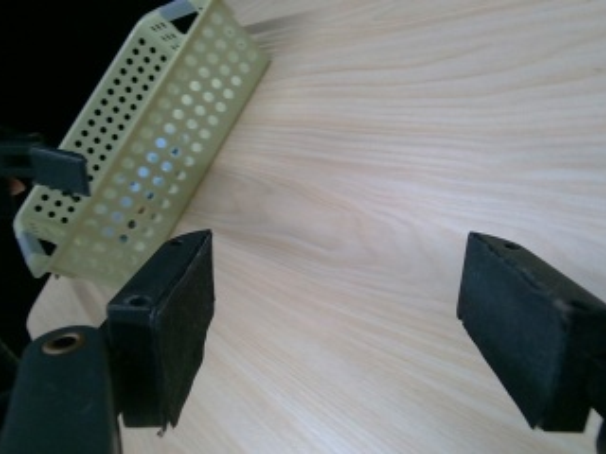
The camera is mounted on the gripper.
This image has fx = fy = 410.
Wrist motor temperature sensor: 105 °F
Prompt: What's the distance to the basket at (152, 142) from the camera position in mm?
Response: 352 millimeters, roughly.

Prompt: the depth at the spot at pixel (148, 161) in mm?
Response: I'd estimate 355 millimeters.

Prompt: From the camera, how far is the spot at pixel (459, 322) in mm?
Response: I'd estimate 183 millimeters.

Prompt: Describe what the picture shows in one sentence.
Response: A gripper's two black fingers are open above a light wood-grain surface, with a pale yellow perforated plastic basket lying at the upper left.

Prompt: What's the range from the camera to the spot at pixel (120, 91) in mm?
Response: 504 millimeters, roughly.

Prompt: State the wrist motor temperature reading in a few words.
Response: 105 °F

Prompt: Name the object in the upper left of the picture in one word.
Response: Basket

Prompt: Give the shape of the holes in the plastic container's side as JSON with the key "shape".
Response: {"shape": "round"}

